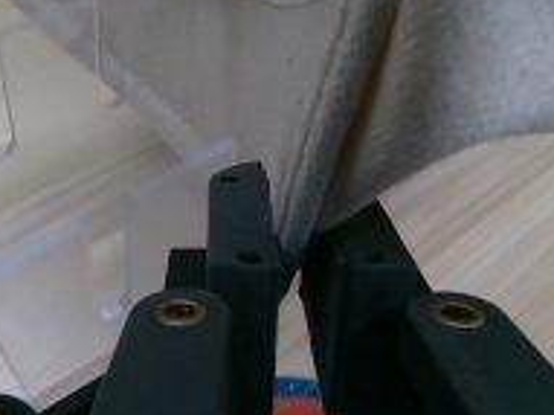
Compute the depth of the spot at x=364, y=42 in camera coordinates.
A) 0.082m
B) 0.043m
A
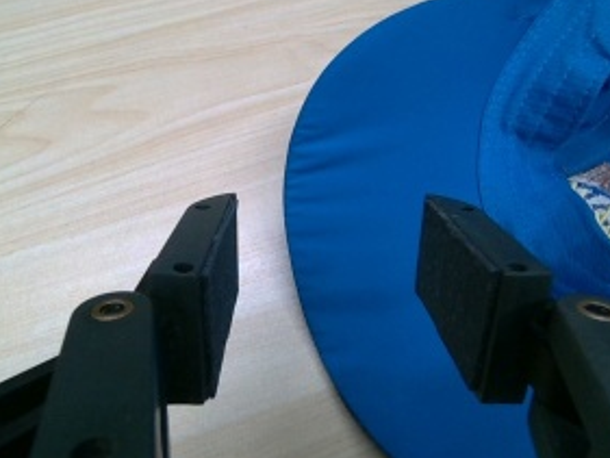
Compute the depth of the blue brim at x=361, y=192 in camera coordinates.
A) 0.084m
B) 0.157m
B
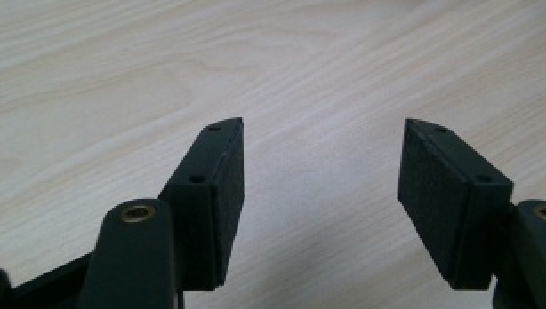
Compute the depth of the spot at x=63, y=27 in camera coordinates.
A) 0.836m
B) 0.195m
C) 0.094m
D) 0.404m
B
